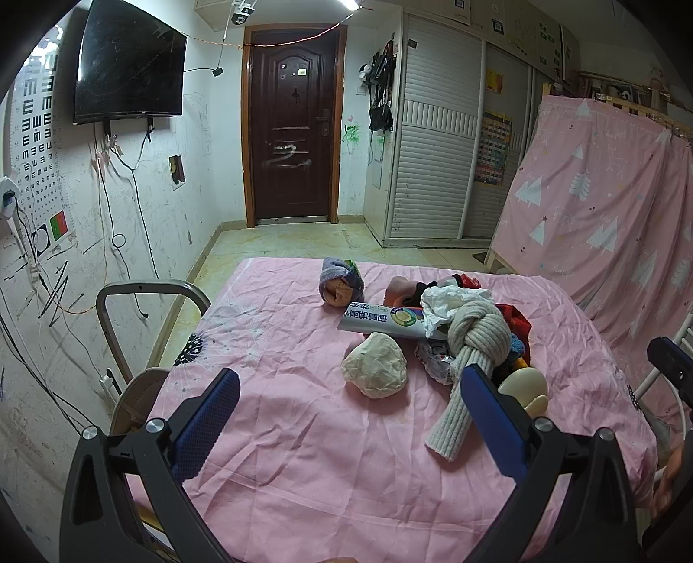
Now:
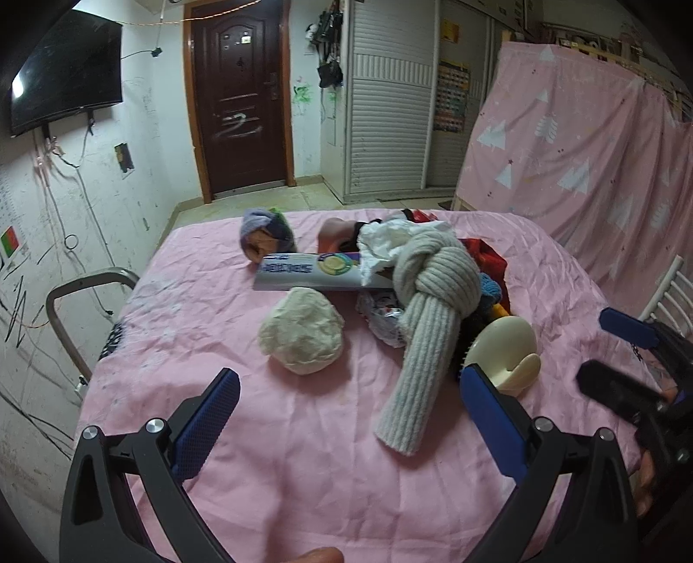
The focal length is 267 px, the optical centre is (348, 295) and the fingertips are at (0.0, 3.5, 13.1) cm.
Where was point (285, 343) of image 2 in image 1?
[368, 373]
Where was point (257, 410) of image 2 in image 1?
[340, 421]
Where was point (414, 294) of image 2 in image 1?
[463, 346]
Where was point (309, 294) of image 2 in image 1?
[386, 339]
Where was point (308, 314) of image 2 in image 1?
[385, 354]
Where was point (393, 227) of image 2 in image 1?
[450, 293]
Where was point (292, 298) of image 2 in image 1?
[373, 341]
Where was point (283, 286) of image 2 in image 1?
[362, 330]
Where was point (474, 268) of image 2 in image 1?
[507, 331]
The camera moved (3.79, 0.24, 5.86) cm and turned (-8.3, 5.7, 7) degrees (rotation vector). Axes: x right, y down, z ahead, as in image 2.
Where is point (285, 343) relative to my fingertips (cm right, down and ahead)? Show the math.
In image 1: (368, 373)
Lens distortion: small
With the camera's turn undone = (368, 373) rotated by (8.3, -5.7, -7) degrees = (348, 331)
Shift in x = 348 - 285 = 63 px
Pixels from centre = 348 - 348 = 0 px
Depth = (focal length · move right - pixels from centre · move ahead) / shift = (267 · 3.79 - 0 · 5.86) / 63 = (1011.93 - 0) / 63 = 1011.93 / 63 = 16.1 cm
Right of the camera ≈ -3.9 cm
Down from the camera ≈ 3.0 cm
Offset = (right, down, depth) - fingertips = (-3.9, 3.0, 16.1) - (0.0, 3.5, 13.1) = (-3.9, -0.5, 3.0) cm
Between the fingers? no
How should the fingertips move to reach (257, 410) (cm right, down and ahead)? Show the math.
In image 1: (340, 421)
Lens distortion: too large to triangulate
Estimated depth ≈ 14.1 cm
Right of the camera ≈ -5.4 cm
Down from the camera ≈ 6.8 cm
Offset = (right, down, depth) - fingertips = (-5.4, 6.8, 14.1) - (0.0, 3.5, 13.1) = (-5.4, 3.3, 1.0) cm
Between the fingers? no
